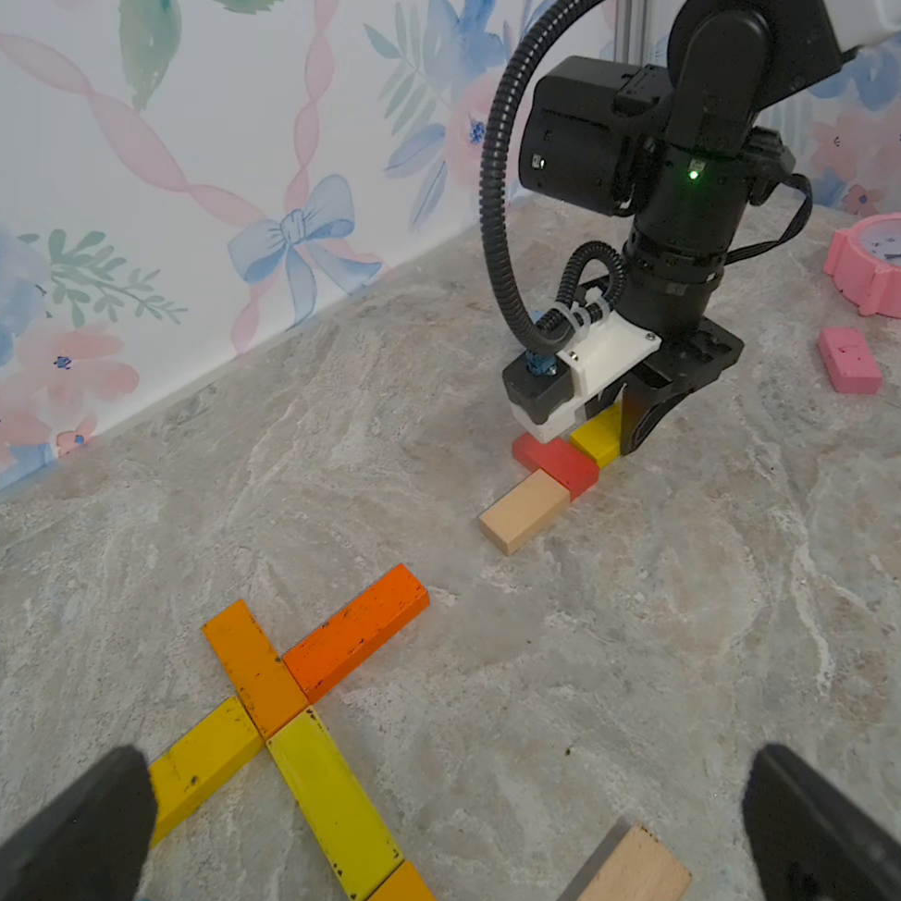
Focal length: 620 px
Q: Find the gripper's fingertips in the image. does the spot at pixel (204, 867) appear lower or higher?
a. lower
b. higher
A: a.
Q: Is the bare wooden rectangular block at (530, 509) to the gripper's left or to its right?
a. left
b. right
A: b.
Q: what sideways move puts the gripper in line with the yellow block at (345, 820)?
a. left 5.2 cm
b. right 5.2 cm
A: a.
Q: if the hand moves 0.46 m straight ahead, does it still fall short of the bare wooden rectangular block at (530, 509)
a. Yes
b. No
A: b.
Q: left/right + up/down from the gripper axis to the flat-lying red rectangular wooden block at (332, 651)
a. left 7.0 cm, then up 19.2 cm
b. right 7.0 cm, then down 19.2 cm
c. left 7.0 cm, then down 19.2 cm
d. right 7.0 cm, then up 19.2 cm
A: c.
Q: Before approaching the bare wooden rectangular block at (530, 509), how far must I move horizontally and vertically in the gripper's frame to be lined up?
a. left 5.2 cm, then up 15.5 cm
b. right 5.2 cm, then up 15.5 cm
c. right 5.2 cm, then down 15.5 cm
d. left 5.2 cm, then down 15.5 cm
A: c.
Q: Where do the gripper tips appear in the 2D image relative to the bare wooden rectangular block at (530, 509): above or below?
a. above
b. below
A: b.
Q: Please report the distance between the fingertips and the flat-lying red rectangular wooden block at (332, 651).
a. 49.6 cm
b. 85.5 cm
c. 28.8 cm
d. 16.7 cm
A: c.
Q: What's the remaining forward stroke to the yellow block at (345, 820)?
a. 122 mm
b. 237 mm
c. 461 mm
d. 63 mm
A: a.
